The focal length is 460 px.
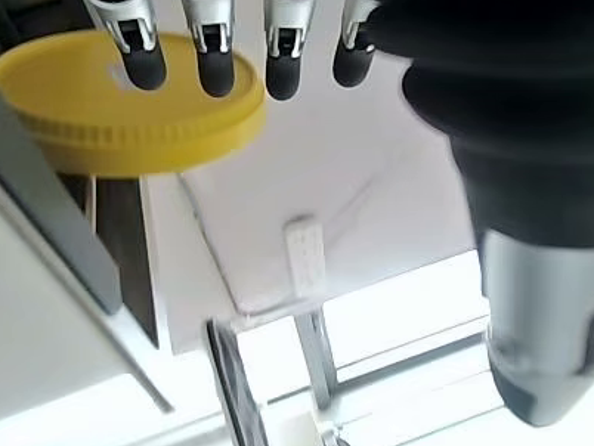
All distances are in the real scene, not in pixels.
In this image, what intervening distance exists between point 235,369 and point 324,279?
0.541 m

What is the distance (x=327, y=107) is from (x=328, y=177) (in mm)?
149

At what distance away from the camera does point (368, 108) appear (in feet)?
2.487

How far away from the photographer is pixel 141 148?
9.73 inches

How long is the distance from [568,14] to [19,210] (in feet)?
0.470

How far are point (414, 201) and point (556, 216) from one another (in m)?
0.915

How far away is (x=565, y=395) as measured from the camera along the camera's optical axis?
100mm

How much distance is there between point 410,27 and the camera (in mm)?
60

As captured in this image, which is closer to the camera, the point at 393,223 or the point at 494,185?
the point at 494,185

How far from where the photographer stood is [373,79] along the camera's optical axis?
72.2 centimetres

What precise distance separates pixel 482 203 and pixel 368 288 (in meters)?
1.066

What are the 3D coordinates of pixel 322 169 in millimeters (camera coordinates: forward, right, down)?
(817, 46, -98)

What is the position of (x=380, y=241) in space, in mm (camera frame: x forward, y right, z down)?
(1007, 182, 39)

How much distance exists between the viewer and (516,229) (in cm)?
6.8

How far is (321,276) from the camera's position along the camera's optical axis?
3.309 feet

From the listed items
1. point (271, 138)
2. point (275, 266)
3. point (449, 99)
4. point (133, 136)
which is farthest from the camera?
point (275, 266)

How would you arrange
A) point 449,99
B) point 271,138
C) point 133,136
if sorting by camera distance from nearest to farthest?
point 449,99
point 133,136
point 271,138

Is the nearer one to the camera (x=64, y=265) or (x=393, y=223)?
(x=64, y=265)

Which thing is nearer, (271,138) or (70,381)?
(70,381)

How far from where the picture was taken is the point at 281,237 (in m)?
0.904

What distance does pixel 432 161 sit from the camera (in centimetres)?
88.6

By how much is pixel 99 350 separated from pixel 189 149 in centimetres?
12.1

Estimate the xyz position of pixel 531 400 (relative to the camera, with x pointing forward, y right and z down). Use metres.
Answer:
(0.109, 0.054, 0.041)
